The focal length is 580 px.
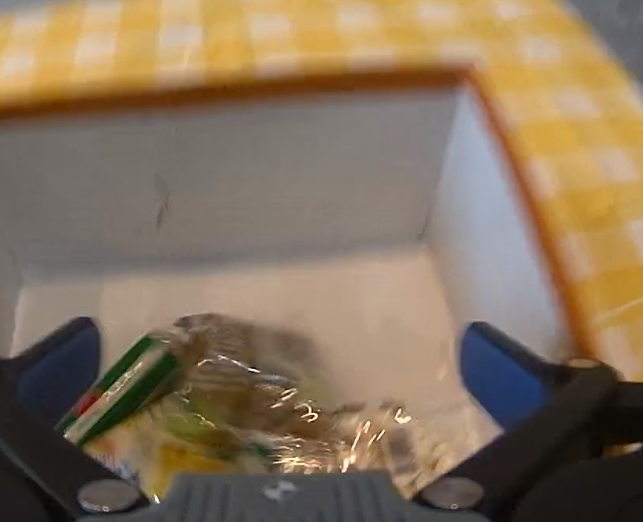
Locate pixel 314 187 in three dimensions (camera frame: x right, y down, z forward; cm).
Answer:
(-0.3, -3.0, 24.0)

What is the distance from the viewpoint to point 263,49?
1.200ft

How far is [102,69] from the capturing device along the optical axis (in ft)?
1.16

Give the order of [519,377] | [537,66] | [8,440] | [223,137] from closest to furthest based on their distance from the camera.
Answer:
1. [8,440]
2. [519,377]
3. [223,137]
4. [537,66]

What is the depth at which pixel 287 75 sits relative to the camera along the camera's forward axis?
19.1 centimetres

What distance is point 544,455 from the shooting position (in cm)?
6.8

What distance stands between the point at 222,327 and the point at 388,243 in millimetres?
89

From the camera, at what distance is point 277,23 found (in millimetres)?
383

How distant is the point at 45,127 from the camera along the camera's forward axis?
0.19 meters

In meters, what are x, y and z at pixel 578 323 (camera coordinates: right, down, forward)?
(0.065, 0.017, 0.139)

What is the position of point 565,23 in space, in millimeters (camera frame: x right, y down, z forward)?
(191, -176, 397)

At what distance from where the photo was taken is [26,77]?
350 mm

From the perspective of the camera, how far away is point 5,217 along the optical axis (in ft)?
0.76

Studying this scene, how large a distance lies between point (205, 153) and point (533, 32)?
0.29 meters

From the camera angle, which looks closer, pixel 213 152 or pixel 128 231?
pixel 213 152

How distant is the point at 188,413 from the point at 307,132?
0.11 metres

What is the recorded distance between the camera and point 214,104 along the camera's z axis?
196mm

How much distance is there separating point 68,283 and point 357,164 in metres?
0.15

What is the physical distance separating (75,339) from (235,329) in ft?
0.41

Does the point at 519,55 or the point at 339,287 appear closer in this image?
the point at 339,287

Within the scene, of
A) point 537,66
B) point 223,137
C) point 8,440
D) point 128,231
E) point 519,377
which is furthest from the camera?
point 537,66

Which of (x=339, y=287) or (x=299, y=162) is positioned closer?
(x=299, y=162)

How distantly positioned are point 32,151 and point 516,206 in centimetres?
17.2
